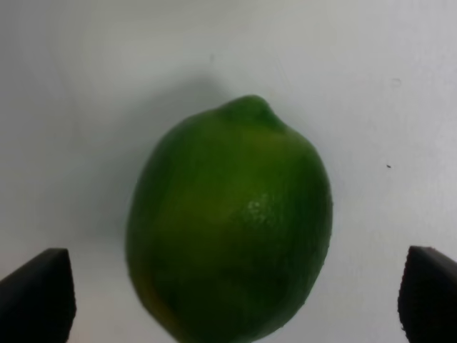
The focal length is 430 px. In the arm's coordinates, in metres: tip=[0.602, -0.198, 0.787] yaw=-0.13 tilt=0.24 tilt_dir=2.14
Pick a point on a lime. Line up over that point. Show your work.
Lime: at (230, 222)
Going straight down, the gripper lands at: (243, 284)
Gap right in the picture ≈ -0.003 m
Gap up in the picture ≈ 0.018 m
Picture right, in the arm's axes = (cos(yaw), sin(yaw)) = (cos(-0.13), sin(-0.13)) = (0.992, -0.130)
Picture up, in the arm's axes = (-sin(yaw), cos(yaw)) = (0.130, 0.992)
Move = gap right × picture right + gap up × picture up = -0.003 × (0.992, -0.130) + 0.018 × (0.130, 0.992) = (-0.001, 0.018) m
New position = tip + move = (0.602, -0.198) + (-0.001, 0.018) = (0.601, -0.180) m
Distance to move = √((-0.001)² + 0.018²) = 0.018 m
Lined up before moving (within 0.02 m)? 0.018 < 0.02, so yes
